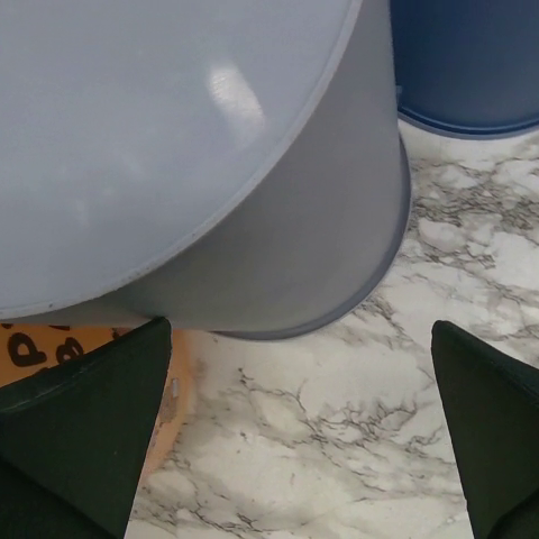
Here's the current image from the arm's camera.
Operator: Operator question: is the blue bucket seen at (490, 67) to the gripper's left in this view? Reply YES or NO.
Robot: NO
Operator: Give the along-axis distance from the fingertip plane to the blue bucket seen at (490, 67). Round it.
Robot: About 8 in
